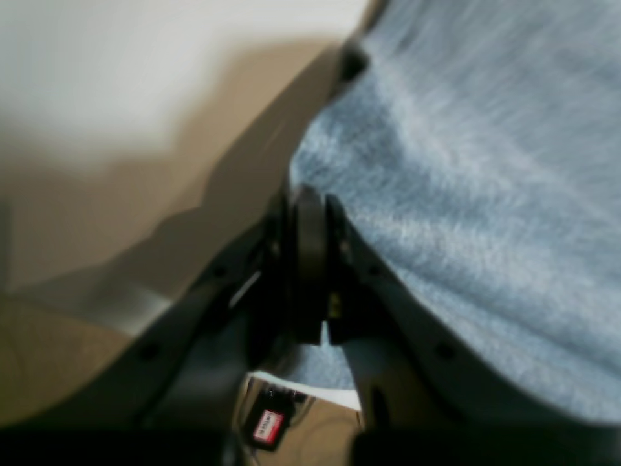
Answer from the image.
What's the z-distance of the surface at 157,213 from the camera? Around 5.2 in.
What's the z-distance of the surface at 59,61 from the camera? Around 4.4 in.
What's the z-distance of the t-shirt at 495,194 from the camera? Around 6.4 in.
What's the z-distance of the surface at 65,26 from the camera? Around 4.3 in.
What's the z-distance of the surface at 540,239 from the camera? Around 7.0 in.
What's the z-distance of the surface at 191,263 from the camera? Around 5.5 in.
